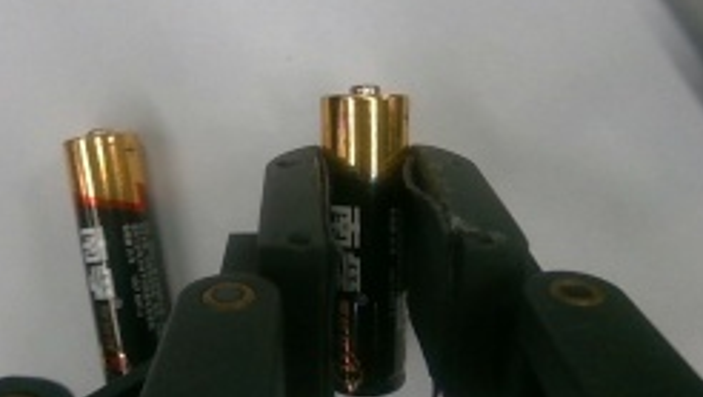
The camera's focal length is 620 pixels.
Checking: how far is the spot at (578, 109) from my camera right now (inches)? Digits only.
5
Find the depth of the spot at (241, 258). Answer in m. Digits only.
0.09
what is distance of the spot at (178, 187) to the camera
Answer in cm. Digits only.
13
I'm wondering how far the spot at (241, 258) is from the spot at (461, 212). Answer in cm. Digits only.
3
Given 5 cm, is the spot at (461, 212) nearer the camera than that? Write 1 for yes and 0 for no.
0
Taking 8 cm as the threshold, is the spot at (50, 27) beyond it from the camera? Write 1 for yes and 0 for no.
1
